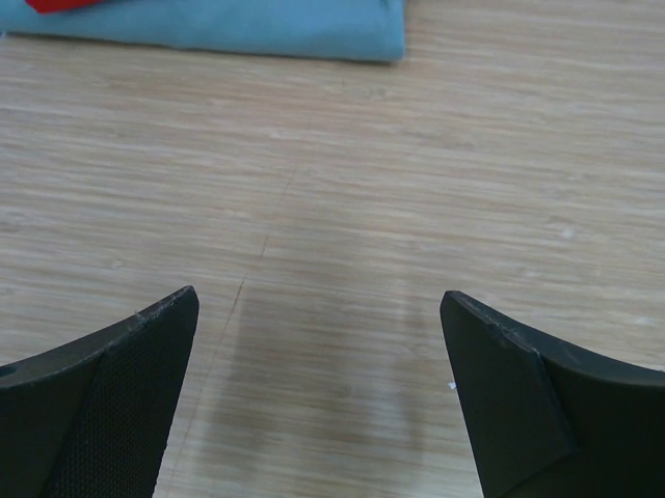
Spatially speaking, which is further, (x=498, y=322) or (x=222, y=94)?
(x=222, y=94)

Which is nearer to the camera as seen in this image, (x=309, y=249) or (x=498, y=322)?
(x=498, y=322)

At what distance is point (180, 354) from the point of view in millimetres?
132

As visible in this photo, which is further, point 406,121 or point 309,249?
point 406,121

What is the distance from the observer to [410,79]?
0.785ft

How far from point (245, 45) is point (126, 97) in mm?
76

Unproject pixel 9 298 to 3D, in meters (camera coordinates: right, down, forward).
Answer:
(-0.153, 0.022, 0.191)

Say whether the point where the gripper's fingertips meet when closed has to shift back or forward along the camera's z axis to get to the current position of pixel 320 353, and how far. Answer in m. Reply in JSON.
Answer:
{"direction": "forward", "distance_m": 0.031}

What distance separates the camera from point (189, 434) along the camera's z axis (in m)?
0.17

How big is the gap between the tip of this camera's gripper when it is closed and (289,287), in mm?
46

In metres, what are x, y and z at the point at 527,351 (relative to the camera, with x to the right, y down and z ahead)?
(0.043, 0.022, 0.091)

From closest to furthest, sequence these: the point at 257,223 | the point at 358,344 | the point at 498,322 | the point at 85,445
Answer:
the point at 85,445
the point at 498,322
the point at 358,344
the point at 257,223

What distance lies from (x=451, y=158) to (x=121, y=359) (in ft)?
0.60

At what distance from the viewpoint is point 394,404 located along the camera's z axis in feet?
0.57

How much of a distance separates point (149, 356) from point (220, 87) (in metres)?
0.18

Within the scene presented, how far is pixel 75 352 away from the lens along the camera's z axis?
90 millimetres

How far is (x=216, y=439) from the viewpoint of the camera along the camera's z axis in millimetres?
168

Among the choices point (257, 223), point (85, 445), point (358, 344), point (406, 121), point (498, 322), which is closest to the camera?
point (85, 445)

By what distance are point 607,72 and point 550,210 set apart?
0.351 feet

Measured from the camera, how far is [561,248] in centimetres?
19.9

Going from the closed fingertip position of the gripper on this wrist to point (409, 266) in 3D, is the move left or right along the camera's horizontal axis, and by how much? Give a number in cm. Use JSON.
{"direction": "right", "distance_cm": 4.0}

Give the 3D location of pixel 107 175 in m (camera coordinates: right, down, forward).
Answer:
(-0.120, -0.040, 0.216)

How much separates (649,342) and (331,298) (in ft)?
0.47

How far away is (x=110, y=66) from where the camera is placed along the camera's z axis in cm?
24.5

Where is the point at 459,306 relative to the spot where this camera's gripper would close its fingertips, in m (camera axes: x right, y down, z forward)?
(0.045, 0.000, -0.015)

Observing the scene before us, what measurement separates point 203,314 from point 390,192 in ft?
0.36

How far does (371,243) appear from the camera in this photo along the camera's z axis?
20.0 centimetres
